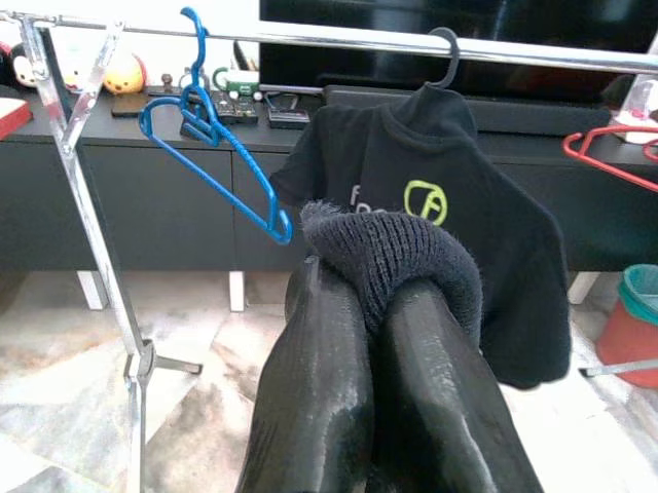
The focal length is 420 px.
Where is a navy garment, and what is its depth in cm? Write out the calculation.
Pixel: (407, 156)
Endpoints: (323, 108), (566, 310)
Size in pixels = sqrt((566 - 323)**2 + (310 - 108)**2) = 316 px
Actual size ~ 41.5 cm
Depth = focal length * actual size / size in pixels = 420 * 41.5 / 316 = 55.2 cm
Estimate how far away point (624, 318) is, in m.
1.125
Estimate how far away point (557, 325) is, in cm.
45.0
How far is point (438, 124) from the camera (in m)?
0.489
